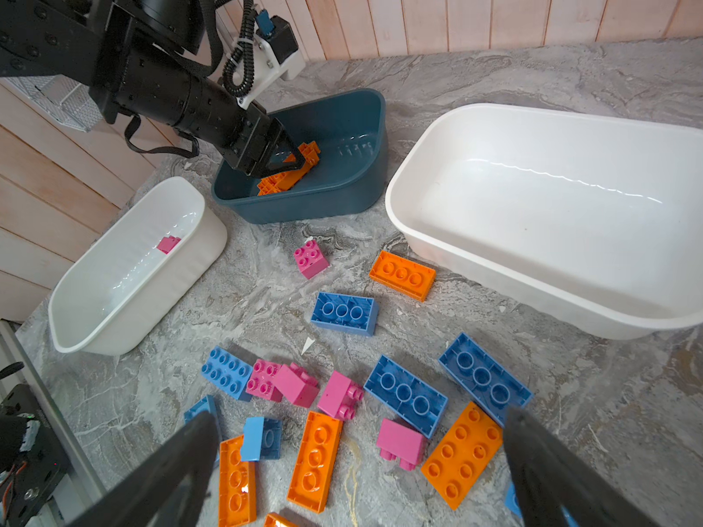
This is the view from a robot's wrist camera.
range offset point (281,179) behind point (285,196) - 8.7cm.
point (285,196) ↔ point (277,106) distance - 33.7cm.
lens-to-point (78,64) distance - 21.5cm.
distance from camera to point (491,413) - 21.5cm.
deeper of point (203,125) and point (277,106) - Point (277,106).
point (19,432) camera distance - 36.4cm.
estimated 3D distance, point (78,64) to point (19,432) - 41.1cm.
